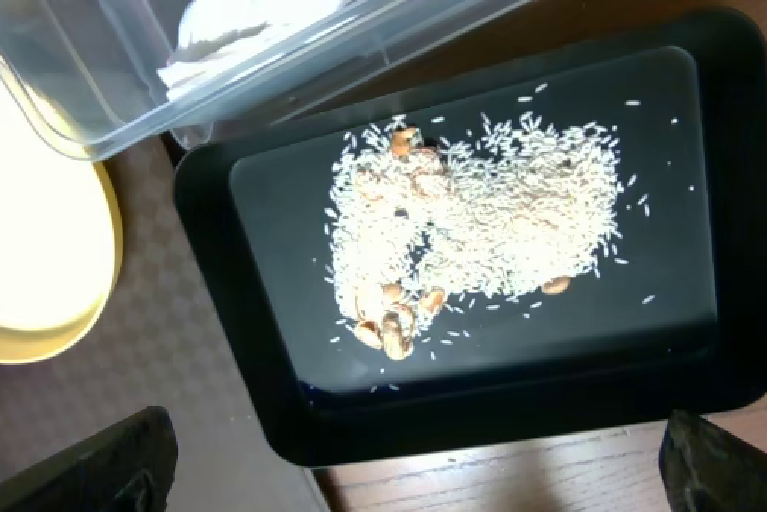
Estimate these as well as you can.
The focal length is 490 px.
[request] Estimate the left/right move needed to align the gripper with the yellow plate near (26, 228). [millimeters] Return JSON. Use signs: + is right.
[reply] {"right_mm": -239}
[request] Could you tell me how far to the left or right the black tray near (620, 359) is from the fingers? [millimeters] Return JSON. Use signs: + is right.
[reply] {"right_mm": 120}
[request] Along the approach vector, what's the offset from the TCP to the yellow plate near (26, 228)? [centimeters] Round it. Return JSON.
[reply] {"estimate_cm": 21}
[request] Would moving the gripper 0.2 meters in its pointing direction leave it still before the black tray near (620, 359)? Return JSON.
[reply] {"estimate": false}
